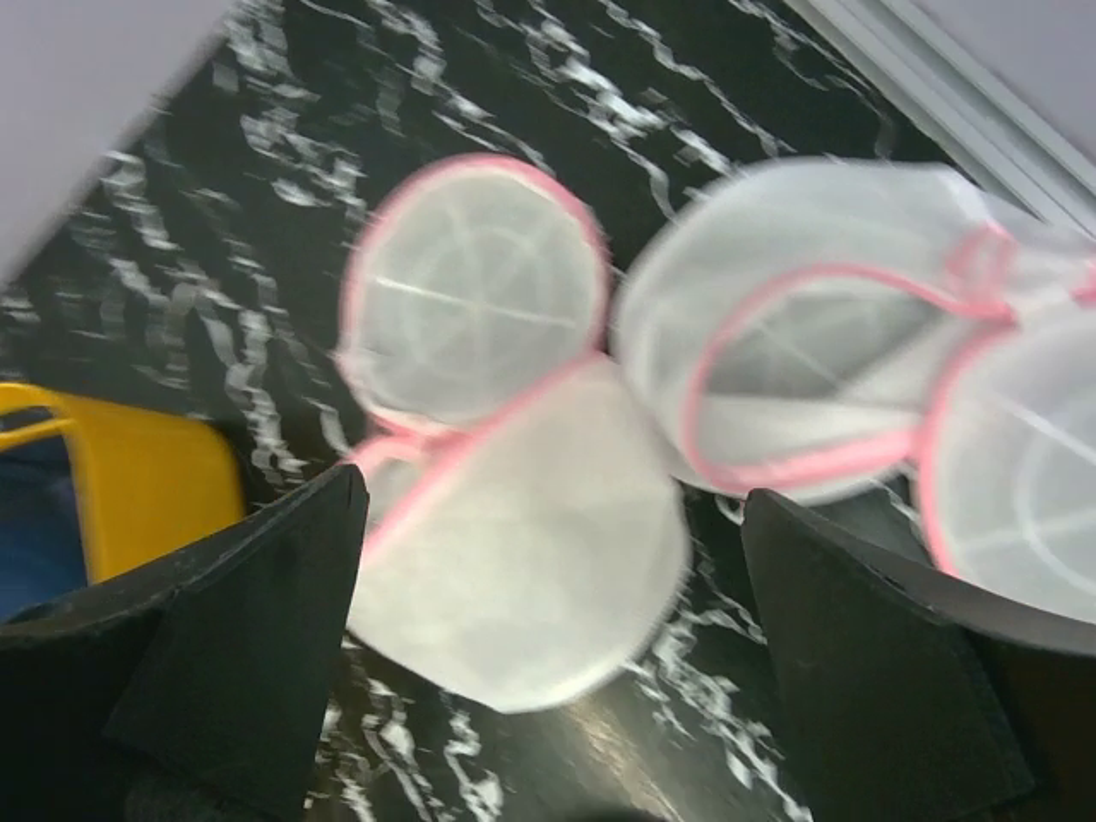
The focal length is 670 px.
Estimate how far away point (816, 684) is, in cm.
10.6
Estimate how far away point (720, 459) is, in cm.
30.2
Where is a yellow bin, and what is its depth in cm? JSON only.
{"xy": [154, 475], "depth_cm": 35.5}
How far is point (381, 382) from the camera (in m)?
0.382
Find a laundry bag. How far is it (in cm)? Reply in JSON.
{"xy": [526, 552], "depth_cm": 31.3}
